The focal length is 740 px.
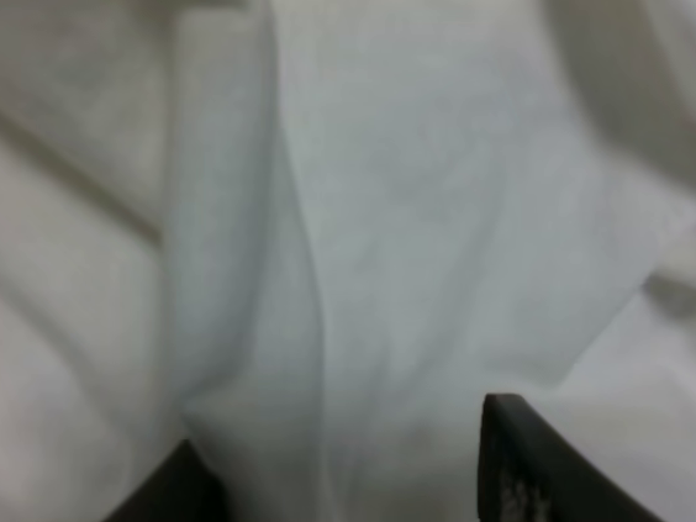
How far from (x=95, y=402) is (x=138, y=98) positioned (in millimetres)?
54

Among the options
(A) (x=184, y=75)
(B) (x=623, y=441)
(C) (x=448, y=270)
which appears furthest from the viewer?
(B) (x=623, y=441)

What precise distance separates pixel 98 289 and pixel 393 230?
0.055 m

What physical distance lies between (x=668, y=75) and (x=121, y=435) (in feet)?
0.425

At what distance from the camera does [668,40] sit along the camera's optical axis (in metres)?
0.156

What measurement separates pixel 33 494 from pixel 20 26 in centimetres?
8.0

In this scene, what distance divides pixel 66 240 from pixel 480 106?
0.266 ft

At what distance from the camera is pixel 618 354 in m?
0.175

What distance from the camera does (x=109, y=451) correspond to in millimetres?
134

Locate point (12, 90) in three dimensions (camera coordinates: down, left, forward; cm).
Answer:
(-2.6, 5.2, 11.5)

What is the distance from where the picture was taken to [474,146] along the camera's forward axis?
0.146 m

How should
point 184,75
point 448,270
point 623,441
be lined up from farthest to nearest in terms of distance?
1. point 623,441
2. point 448,270
3. point 184,75

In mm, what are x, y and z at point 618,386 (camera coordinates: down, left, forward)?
(29, -63, 176)

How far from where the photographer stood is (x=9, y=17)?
0.114m

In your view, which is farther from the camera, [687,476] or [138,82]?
[687,476]

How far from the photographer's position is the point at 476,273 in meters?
0.149

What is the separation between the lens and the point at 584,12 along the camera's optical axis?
5.87 inches

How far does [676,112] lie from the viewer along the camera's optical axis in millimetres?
159

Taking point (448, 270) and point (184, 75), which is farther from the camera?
point (448, 270)

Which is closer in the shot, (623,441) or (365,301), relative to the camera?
(365,301)

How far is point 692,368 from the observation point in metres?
0.181

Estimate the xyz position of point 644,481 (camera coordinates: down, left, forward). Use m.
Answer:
(0.054, -0.073, 0.186)

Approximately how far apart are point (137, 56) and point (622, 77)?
0.097 m
